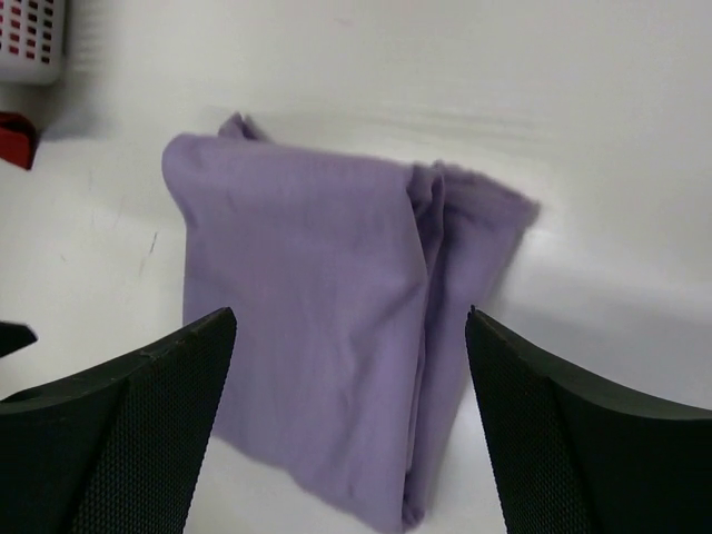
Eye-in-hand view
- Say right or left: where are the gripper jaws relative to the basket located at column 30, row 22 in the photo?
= right
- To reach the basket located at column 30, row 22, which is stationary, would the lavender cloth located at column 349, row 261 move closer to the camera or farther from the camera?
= farther
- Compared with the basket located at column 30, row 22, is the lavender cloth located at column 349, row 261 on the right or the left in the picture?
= right
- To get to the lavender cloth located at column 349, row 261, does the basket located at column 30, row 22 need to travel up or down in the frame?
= down
